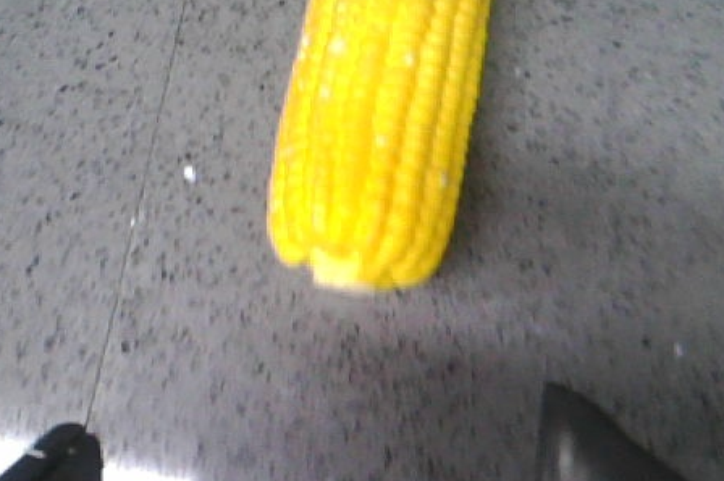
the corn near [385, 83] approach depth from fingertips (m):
0.10
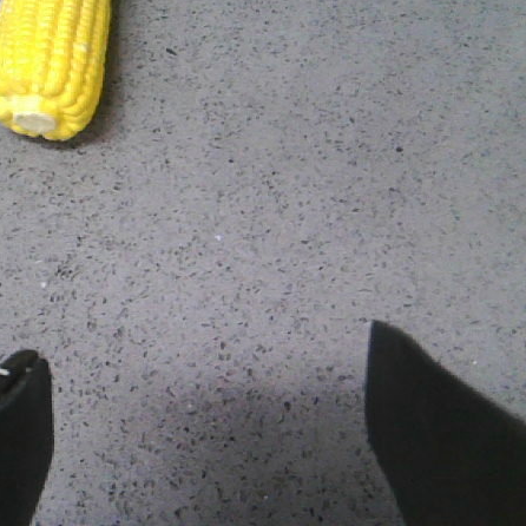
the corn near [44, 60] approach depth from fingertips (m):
0.15
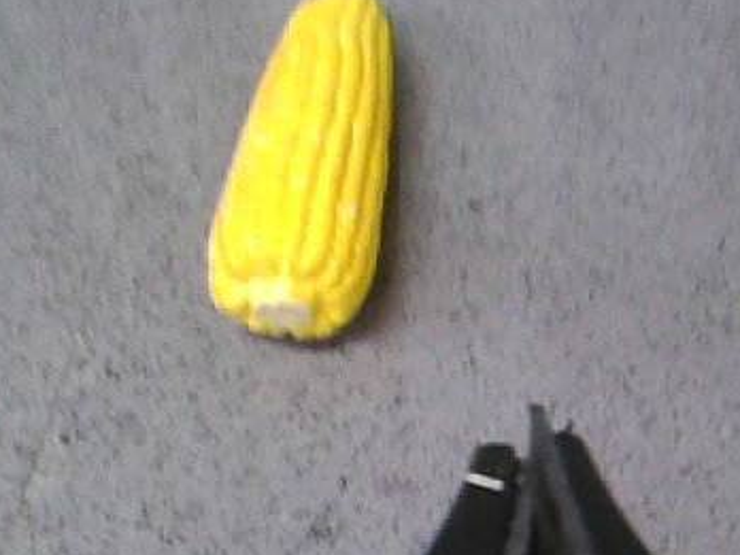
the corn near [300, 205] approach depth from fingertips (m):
0.20
